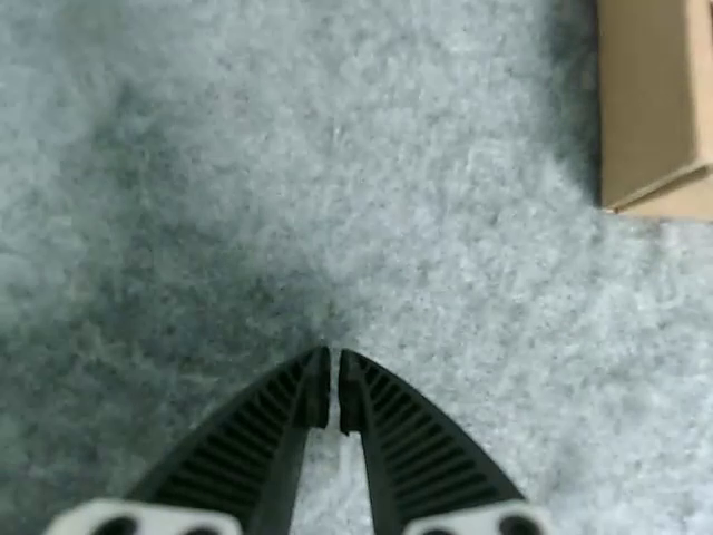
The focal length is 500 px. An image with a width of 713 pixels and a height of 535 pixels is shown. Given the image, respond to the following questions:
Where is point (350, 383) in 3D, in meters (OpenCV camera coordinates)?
(-0.004, 0.025, 0.109)

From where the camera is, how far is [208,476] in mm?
83

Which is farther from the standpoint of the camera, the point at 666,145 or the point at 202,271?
the point at 202,271

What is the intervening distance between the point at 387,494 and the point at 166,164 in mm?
102

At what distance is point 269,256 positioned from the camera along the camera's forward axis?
135mm

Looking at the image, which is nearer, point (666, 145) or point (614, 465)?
point (666, 145)

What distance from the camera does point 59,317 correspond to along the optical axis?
13.0 centimetres

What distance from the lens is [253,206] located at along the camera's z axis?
136 mm

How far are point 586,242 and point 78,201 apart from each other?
13.8 cm

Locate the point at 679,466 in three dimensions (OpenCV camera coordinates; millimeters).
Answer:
(82, 52, 133)

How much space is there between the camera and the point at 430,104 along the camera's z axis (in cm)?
14.2

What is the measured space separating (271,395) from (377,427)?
0.077ft

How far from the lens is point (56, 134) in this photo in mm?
136

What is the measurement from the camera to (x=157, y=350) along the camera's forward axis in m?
0.130

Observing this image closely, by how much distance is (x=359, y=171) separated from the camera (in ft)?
0.456

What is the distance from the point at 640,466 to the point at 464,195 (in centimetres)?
8.5

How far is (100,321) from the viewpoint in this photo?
0.130m

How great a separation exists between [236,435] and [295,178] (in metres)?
0.071

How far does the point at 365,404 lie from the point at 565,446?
0.206ft

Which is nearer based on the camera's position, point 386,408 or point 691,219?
point 386,408

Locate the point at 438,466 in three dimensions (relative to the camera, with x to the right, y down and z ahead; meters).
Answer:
(0.012, 0.034, 0.087)
